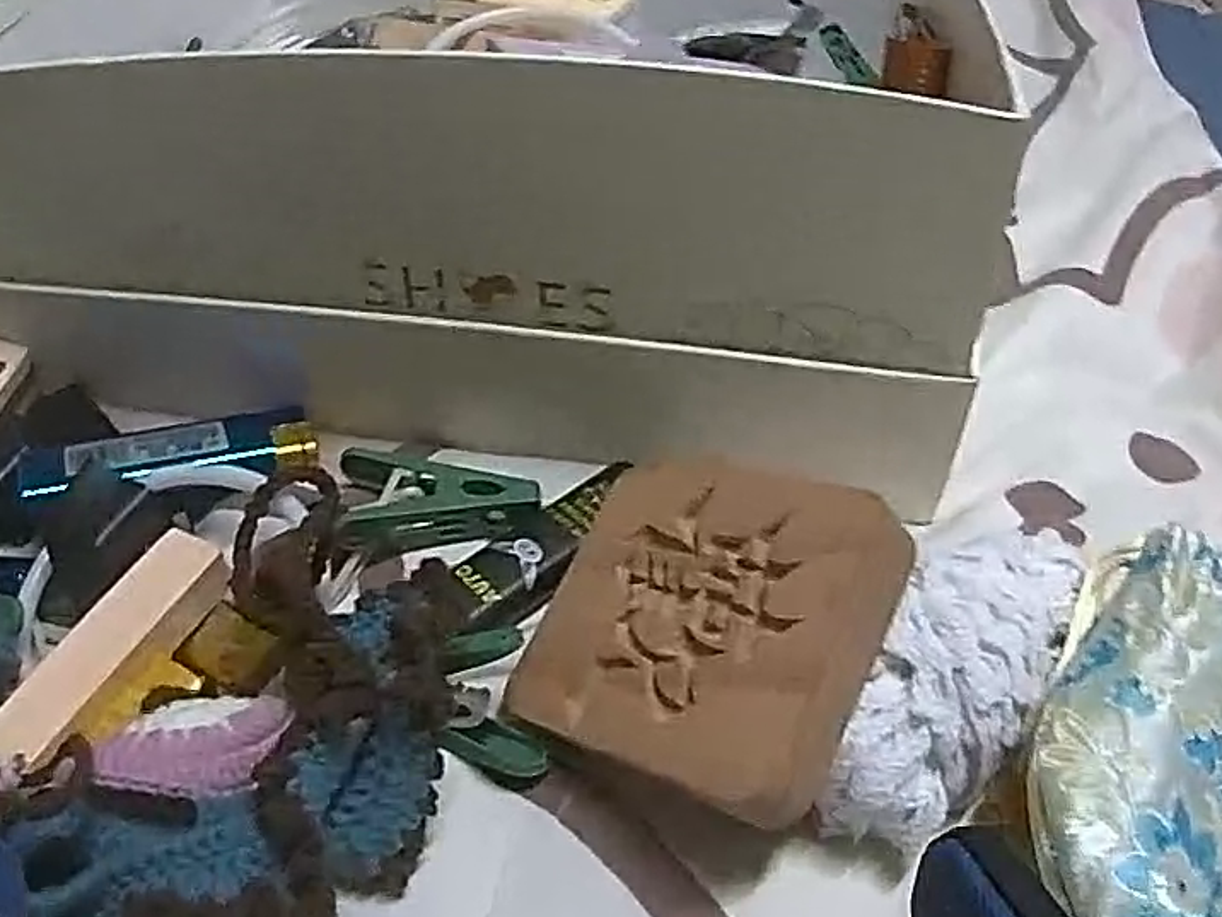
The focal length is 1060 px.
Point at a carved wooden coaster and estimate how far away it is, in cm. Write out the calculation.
Position in the image: (715, 624)
Opposite edges: (648, 772), (783, 477)
Size in the image = √((783 - 648)² + (772 - 477)²) = 324 px
True size ≈ 6.2 cm
Distance = focal length · true size / size in the image = 1060 · 6.2 / 324 = 20.3 cm
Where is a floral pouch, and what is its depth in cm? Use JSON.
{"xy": [1209, 747], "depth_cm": 15.5}
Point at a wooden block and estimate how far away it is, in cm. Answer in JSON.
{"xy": [145, 617], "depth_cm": 22.5}
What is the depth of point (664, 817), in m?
0.204
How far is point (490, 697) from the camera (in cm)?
22.4
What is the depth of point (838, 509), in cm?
18.8
